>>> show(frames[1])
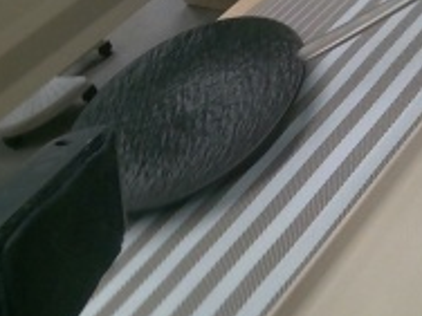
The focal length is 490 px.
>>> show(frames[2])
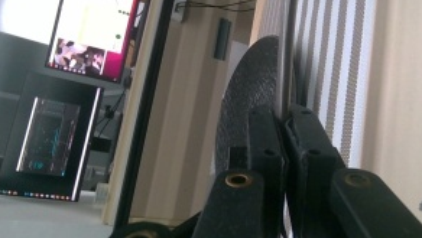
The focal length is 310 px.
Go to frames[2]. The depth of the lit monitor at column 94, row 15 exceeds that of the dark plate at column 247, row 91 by 122.9 cm.
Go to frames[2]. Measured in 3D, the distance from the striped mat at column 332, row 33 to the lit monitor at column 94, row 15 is 159.6 cm.
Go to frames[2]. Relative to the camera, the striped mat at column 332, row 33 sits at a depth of 28.1 cm.
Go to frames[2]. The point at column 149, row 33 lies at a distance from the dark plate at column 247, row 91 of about 94.4 cm.
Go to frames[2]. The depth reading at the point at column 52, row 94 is 165.2 cm.
